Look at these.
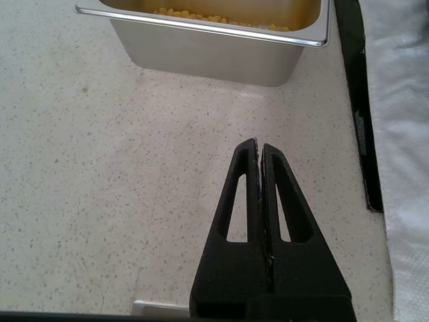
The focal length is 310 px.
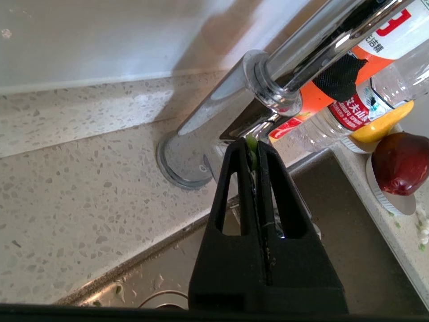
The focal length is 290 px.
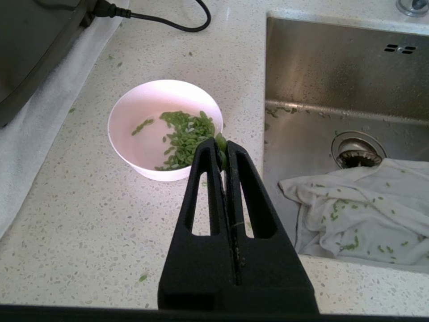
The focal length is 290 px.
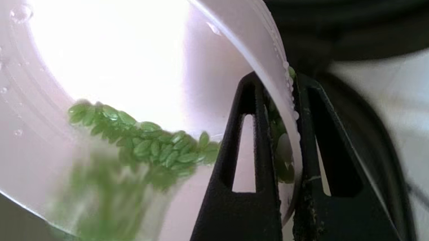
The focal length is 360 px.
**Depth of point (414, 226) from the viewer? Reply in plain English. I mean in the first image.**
It's about 25.2 cm away.

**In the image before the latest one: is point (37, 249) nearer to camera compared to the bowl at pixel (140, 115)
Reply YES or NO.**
YES

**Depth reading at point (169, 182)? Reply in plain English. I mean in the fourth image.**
I'd say 19.1 cm.

